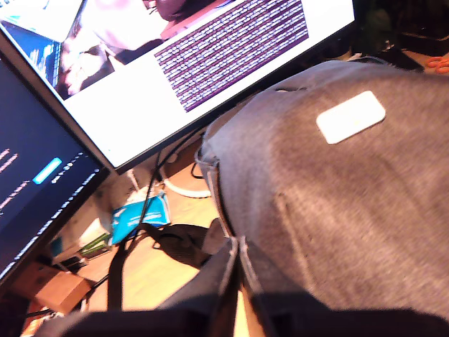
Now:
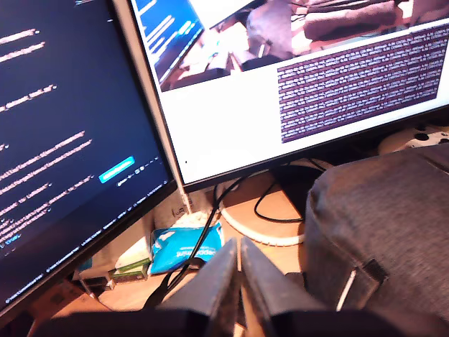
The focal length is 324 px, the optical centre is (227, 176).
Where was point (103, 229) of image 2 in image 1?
[52, 219]
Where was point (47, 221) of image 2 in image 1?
[2, 223]
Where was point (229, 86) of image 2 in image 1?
[119, 80]
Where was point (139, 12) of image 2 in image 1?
[19, 46]
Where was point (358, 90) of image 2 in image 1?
[233, 52]
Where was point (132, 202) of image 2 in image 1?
[71, 192]
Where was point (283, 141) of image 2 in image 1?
[186, 110]
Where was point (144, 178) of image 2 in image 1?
[75, 172]
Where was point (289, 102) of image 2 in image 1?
[176, 78]
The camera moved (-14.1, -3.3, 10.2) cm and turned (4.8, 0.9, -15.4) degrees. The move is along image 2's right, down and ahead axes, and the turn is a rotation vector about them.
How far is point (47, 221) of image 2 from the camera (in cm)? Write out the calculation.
Match in image 1: (2, 223)
Lens distortion: small
With the camera's turn undone = (2, 223) rotated by (-4.8, -0.9, 15.4) degrees = (-16, 188)
Parallax in x = -16 - 47 = -63 px
Pixels from centre = -16 - 227 = -243 px
Depth = (focal length · move right - pixels from centre · move ahead) / parallax = (324 · (-14.1) - (-243) · 10.2) / (-63) = (-4568.4 - (-2478.6)) / (-63) = -2089.8 / (-63) = 33.2 cm
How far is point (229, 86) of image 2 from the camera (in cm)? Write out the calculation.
Match in image 1: (119, 80)
Lens distortion: small
With the camera's turn undone = (119, 80) rotated by (-4.8, -0.9, 15.4) degrees = (141, 83)
Parallax in x = 141 - 229 = -88 px
Pixels from centre = 141 - 227 = -86 px
Depth = (focal length · move right - pixels from centre · move ahead) / parallax = (324 · (-14.1) - (-86) · 10.2) / (-88) = (-4568.4 - (-877.2)) / (-88) = -3691.2 / (-88) = 41.9 cm
